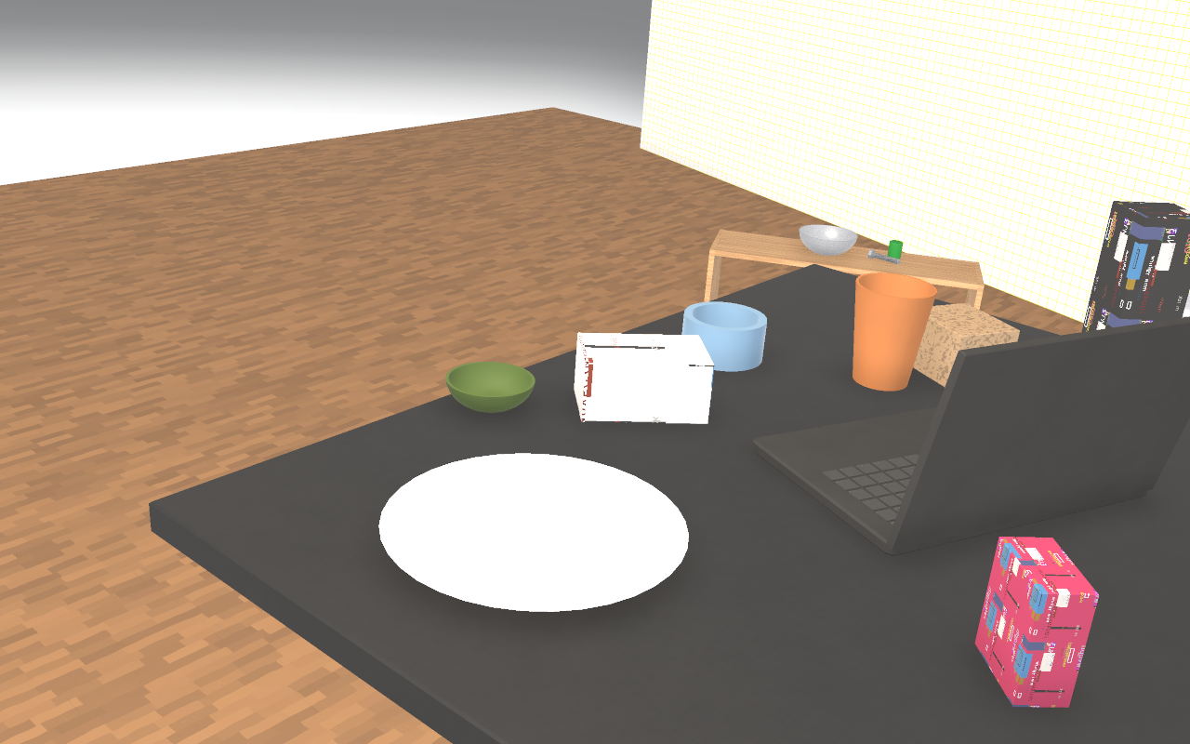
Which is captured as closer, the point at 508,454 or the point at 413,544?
the point at 413,544

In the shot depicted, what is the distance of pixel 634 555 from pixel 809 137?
184.26 inches

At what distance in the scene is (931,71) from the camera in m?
4.732

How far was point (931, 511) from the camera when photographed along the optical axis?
97.1 centimetres

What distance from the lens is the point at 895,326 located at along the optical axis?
1.268 m

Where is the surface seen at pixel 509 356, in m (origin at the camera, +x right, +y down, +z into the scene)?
(-0.259, -0.047, 3.667)

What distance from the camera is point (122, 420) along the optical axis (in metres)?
3.094

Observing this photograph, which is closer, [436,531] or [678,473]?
[436,531]

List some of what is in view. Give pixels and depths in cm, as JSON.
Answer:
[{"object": "plate", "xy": [534, 532], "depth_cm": 97.4}, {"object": "cup", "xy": [889, 327], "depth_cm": 127.0}]

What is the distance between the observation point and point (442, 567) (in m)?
0.906

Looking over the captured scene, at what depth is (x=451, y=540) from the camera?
3.130 ft

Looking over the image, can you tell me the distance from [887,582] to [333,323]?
3.082 meters

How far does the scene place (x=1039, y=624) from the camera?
78.7cm

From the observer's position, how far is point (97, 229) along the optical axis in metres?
4.553

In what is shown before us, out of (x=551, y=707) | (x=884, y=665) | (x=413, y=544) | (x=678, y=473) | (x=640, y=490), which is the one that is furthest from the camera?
(x=678, y=473)

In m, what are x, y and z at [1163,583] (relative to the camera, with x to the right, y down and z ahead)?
(0.460, 0.171, 0.975)

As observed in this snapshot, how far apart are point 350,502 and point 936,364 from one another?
0.679m

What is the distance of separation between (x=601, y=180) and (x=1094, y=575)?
194.16 inches
